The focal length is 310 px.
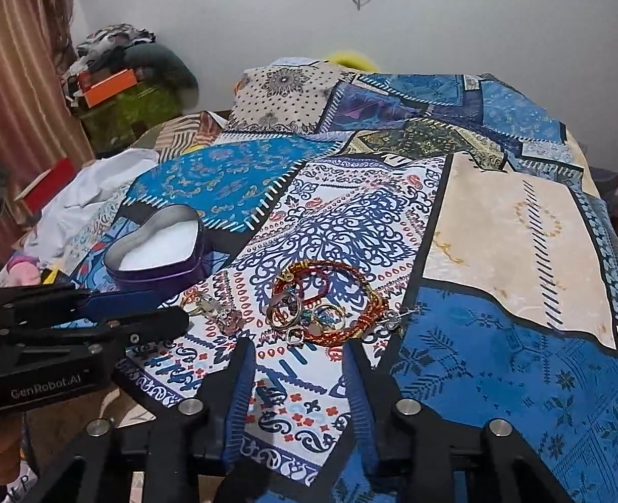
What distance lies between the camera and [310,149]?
17.70 inches

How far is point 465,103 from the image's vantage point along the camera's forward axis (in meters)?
0.60

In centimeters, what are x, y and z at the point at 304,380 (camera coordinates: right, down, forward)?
(-0.2, 5.9, 13.5)

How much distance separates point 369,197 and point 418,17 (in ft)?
4.35

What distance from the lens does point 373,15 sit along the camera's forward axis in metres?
1.08

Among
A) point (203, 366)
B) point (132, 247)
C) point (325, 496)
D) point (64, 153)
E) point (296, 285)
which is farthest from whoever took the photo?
point (64, 153)

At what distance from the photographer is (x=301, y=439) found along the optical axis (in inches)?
4.13

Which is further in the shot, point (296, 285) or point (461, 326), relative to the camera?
point (296, 285)

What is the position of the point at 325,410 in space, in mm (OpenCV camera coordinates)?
(8, 66, 118)

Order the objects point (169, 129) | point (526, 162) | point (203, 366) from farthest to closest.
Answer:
point (169, 129) > point (526, 162) > point (203, 366)

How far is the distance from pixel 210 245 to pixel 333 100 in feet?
1.57

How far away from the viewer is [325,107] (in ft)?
1.99

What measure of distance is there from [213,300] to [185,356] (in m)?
0.04

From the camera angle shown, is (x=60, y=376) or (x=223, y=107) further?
(x=223, y=107)

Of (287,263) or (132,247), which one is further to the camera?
(132,247)

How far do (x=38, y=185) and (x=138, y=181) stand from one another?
3.103 ft

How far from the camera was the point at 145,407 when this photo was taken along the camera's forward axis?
12.0 cm

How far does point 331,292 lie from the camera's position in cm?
17.9

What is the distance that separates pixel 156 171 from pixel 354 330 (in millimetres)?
357

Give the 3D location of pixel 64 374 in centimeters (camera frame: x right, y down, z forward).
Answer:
(-9.5, 4.6, 8.7)

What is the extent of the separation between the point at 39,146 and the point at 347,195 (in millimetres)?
1900

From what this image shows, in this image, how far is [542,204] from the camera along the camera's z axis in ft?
0.85

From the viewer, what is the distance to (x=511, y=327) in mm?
147
